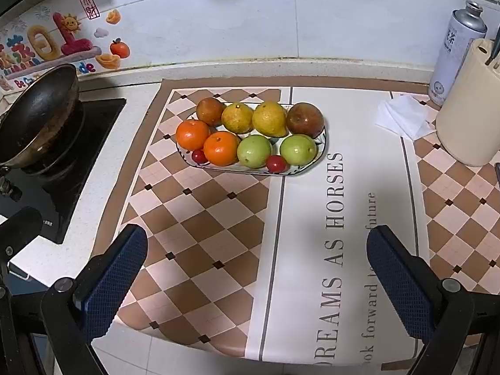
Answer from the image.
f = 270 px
Ignore everything else; how wide is the dark red fruit @ <304, 119>? (in m)
roughly 0.067 m
I'm trying to tell which is farther from the camera, the spray can @ <456, 49> or the beige utensil holder @ <480, 111>.
That's the spray can.
Along the viewing direction, how far away is the white tissue @ <400, 115>? (in m)
0.483 m or so.
I want to know how far the oval plate @ <320, 154> is from the camera. (in m)
Around 0.443 m.
